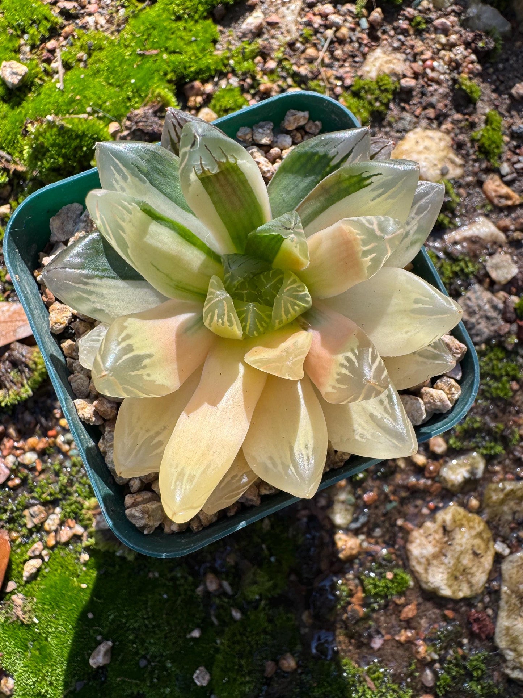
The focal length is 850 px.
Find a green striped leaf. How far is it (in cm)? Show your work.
Position in the image: (154, 245)
Opposite edges: (87, 195), (207, 284)
Apparent size = √((207 - 87)² + (284 - 195)²) = 149 px
Real size ≈ 2.9 cm
Distance from the camera = focal length · real size / apparent size = 850 · 2.9 / 149 = 16.5 cm
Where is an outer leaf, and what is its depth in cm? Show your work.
Position in the image: (209, 430)
Opposite edges: (172, 518), (242, 344)
Apparent size = √((242 - 172)² + (518 - 344)²) = 188 px
Real size ≈ 3.6 cm
Distance from the camera = focal length · real size / apparent size = 850 · 3.6 / 188 = 16.3 cm
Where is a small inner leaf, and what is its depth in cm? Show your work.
Position in the image: (221, 312)
Opposite edges: (210, 277), (230, 338)
Apparent size = √((230 - 210)² + (338 - 277)²) = 64 px
Real size ≈ 1.2 cm
Distance from the camera = focal length · real size / apparent size = 850 · 1.2 / 64 = 15.9 cm
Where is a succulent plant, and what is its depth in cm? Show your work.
Position in the image: (252, 307)
Opposite edges: (79, 357), (420, 248)
Apparent size = √((420 - 79)² + (357 - 248)²) = 358 px
Real size ≈ 7.0 cm
Distance from the camera = focal length · real size / apparent size = 850 · 7.0 / 358 = 16.6 cm
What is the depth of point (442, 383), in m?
0.20
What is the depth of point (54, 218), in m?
0.21
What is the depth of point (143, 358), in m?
0.16
